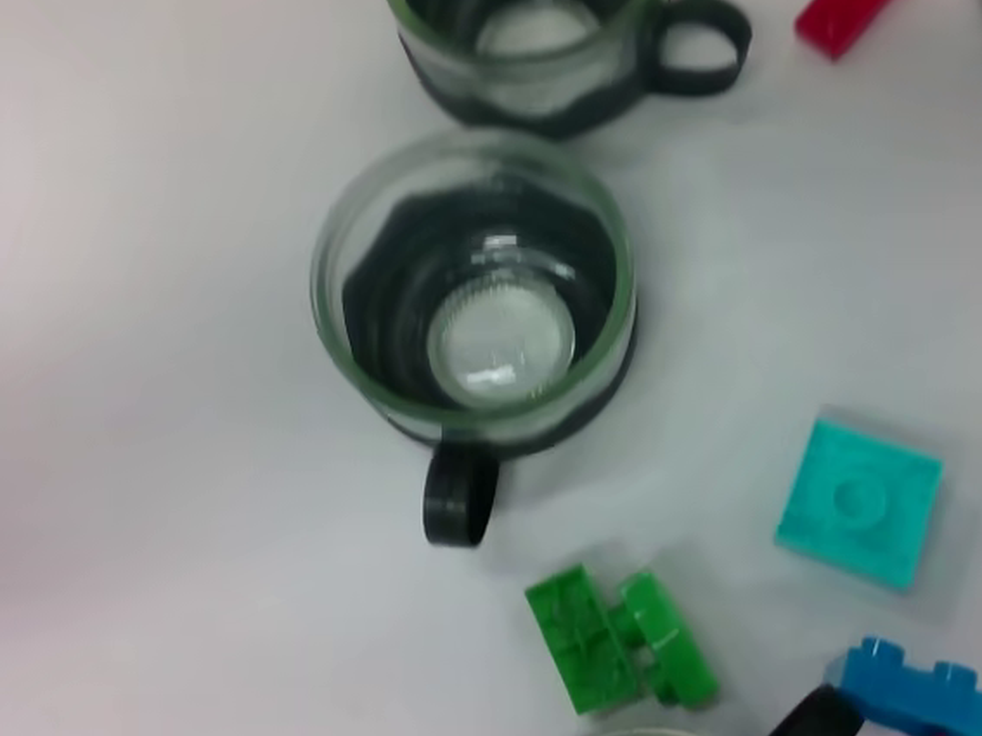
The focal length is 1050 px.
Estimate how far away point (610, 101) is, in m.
0.293
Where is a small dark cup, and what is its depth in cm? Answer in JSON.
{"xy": [537, 64], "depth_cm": 26.2}
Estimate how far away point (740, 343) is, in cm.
28.2
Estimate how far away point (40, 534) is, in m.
0.281
